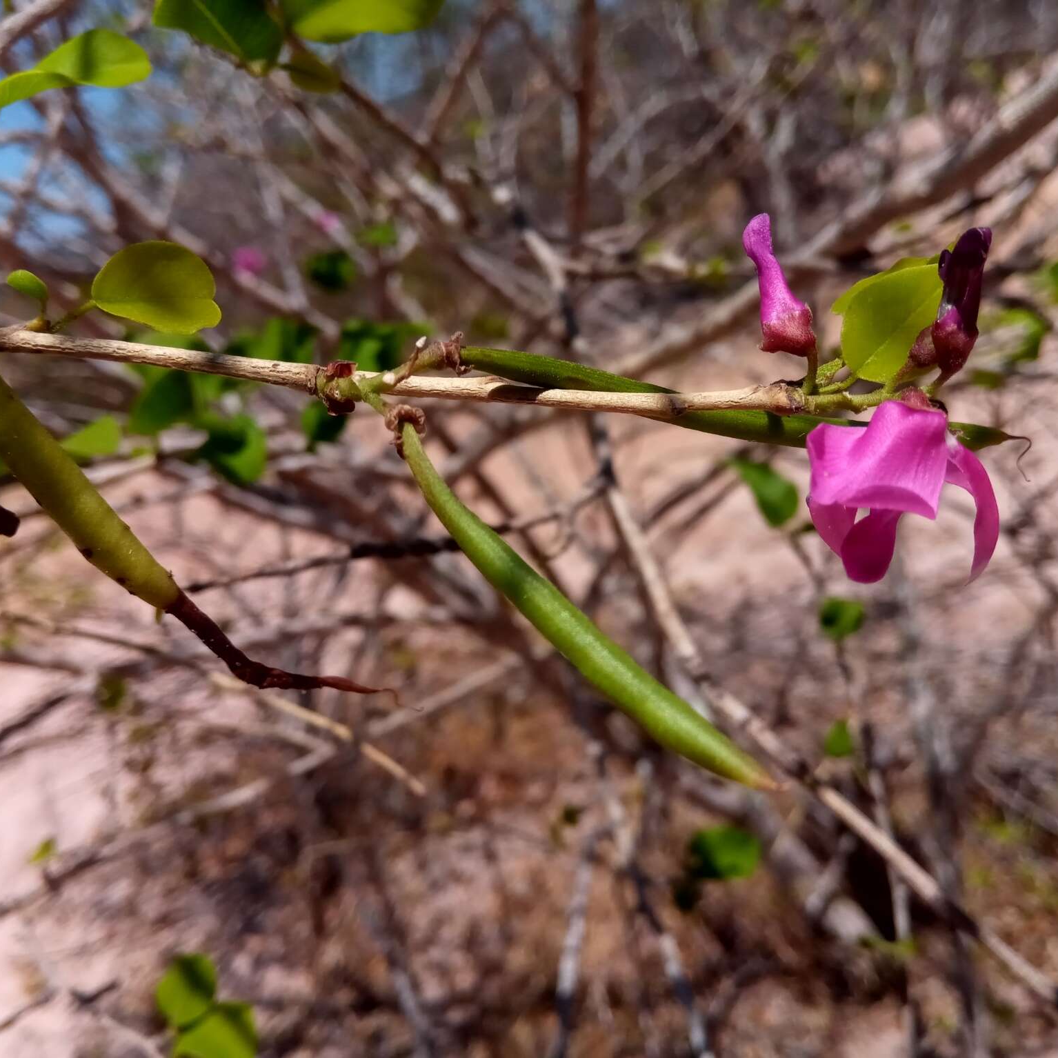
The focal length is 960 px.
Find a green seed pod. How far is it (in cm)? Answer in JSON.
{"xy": [580, 634], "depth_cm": 11.0}
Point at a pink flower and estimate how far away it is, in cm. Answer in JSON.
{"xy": [892, 486], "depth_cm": 11.1}
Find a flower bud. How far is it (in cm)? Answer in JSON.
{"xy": [959, 300], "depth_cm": 11.8}
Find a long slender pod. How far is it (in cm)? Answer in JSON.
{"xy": [74, 490], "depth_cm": 11.1}
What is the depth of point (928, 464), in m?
0.114
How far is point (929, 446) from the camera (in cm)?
11.5
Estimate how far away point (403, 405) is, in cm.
12.3
